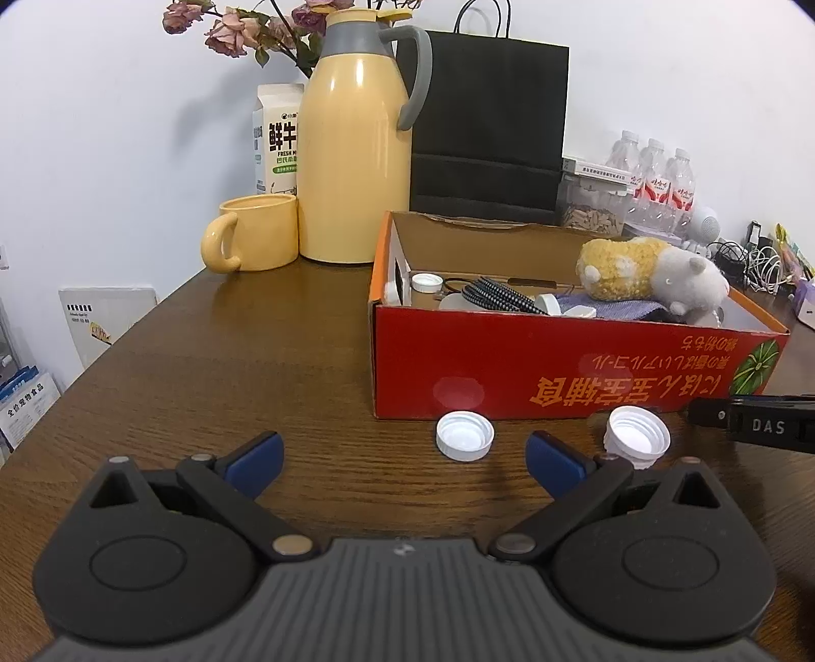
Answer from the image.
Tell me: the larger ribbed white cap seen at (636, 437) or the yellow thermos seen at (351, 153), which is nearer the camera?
The larger ribbed white cap, by the look of it.
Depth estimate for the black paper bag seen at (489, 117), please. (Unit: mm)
It's about 469 mm away.
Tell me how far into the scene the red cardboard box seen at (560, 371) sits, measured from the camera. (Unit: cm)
I'd say 19.1 cm.
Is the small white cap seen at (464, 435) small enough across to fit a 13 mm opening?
no
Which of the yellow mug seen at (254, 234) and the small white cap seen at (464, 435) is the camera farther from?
The yellow mug is more distant.
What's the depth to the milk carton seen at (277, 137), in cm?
Roughly 43.4 cm from the viewpoint.
